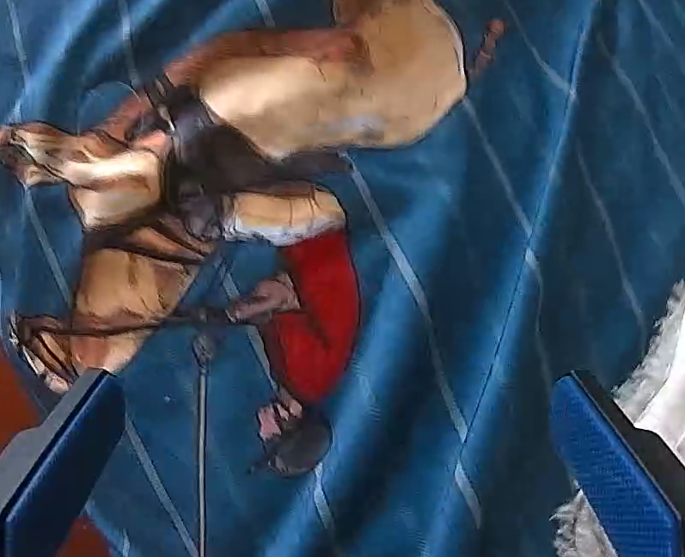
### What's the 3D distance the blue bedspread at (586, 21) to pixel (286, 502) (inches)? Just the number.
12.5

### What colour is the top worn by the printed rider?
The rider's top is red.

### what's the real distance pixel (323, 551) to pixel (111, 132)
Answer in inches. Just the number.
8.4

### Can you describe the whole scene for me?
A blue fabric with pale lines fills most of the view, printed with a picture of a rider on a horse. Two blue-padded gripper fingers reach in from the lower corners. Something white and fluffy shows at the right edge, and a reddish-brown area is visible at the lower left.

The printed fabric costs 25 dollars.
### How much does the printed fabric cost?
25 dollars

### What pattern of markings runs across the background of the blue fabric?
Thin pale lines

